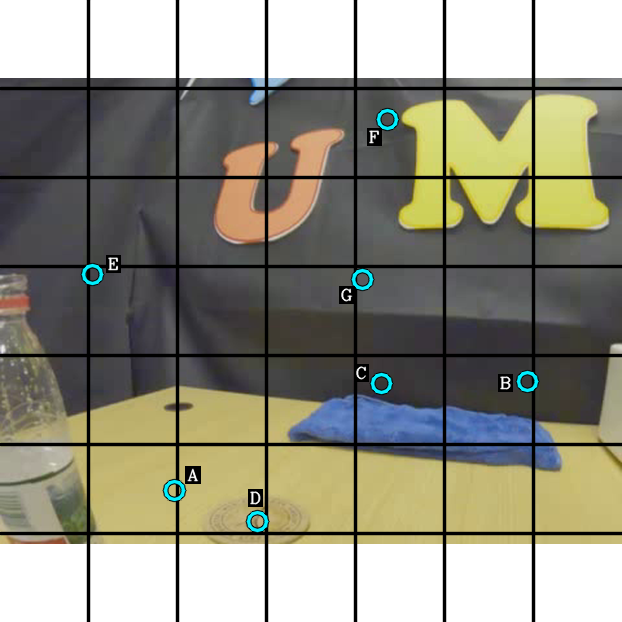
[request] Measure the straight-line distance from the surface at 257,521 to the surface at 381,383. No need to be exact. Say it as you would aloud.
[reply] Eighteen inches
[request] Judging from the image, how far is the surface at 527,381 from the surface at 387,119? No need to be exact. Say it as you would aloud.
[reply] Twenty-six inches
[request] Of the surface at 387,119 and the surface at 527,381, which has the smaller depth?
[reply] The surface at 527,381
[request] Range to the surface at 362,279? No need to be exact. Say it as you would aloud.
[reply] Twenty-nine inches
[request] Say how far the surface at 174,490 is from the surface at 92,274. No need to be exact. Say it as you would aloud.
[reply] Thirty-three inches
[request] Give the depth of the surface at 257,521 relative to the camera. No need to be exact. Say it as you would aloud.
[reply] Twelve inches
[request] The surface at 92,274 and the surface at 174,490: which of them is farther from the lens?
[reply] The surface at 92,274
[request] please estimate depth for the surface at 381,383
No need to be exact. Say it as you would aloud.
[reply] Twenty-eight inches
